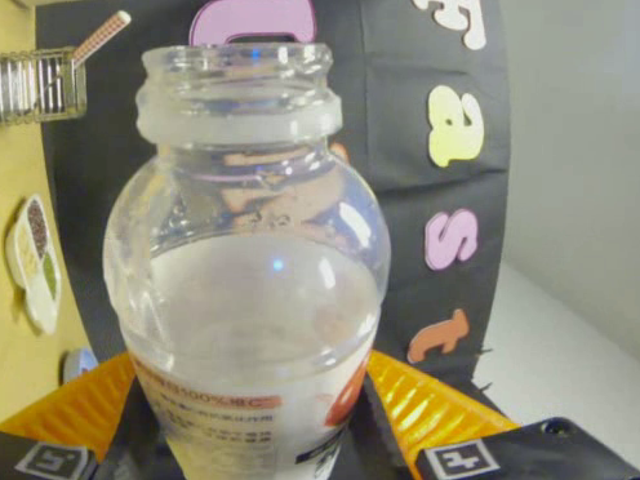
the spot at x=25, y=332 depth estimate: 307 millimeters
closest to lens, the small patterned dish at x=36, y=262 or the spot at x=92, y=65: the small patterned dish at x=36, y=262
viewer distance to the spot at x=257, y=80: 72 millimeters
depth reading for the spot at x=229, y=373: 81 millimeters
